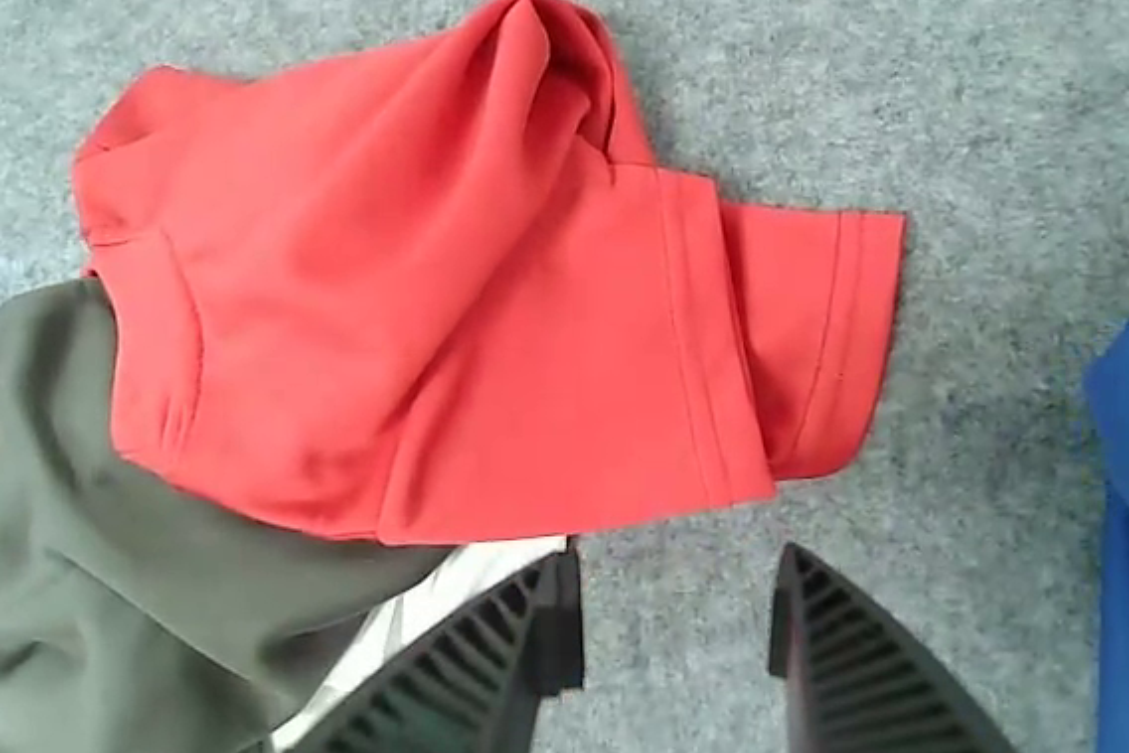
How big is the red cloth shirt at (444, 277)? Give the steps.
Actual span ≈ 21.1 cm
Edge pixels: (120, 328), (864, 212)
Apparent span = √((864 - 120)² + (328 - 212)²) = 753 px
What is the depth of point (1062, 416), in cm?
24.1
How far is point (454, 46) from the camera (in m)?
0.24
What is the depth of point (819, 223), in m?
0.26
